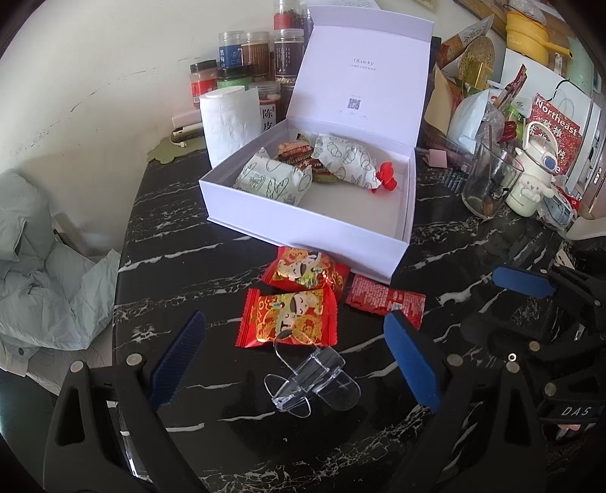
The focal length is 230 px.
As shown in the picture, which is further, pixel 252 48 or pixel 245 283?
pixel 252 48

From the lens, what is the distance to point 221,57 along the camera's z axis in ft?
1.20

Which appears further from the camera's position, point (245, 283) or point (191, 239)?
point (191, 239)

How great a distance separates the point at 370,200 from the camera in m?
0.30

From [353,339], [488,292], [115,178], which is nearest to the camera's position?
[353,339]

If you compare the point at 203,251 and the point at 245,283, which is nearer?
the point at 245,283

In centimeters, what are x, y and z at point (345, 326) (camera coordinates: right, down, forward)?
(4.4, 7.3, 19.1)

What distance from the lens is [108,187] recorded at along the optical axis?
492 millimetres

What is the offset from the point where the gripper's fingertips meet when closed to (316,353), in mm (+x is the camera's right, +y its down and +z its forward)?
(15, 43, 20)

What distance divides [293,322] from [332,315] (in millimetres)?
30

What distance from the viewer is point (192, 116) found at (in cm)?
42.1

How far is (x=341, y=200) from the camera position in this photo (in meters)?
0.30

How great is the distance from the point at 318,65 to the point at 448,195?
0.32 m

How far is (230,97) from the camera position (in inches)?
10.19

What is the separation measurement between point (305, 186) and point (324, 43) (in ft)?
1.01

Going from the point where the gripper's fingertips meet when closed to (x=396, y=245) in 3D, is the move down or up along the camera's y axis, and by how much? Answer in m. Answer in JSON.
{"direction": "up", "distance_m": 0.032}

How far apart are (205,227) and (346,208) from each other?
0.18 metres

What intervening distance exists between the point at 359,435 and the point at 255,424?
0.263ft

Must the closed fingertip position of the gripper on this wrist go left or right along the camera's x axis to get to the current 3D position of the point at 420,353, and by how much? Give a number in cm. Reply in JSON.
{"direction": "right", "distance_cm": 4.8}

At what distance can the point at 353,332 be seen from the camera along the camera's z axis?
0.615 feet

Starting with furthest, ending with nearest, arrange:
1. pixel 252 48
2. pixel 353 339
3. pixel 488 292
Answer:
pixel 252 48 > pixel 488 292 > pixel 353 339

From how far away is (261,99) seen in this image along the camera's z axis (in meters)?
0.35

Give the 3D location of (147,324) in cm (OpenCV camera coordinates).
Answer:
(-14.6, 7.9, 18.5)

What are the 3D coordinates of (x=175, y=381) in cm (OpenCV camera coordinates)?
(-4.7, 5.4, 7.0)

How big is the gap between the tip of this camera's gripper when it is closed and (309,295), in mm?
57

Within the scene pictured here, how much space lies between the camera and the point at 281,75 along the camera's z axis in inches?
14.27

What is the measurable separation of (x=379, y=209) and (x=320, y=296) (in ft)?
0.53
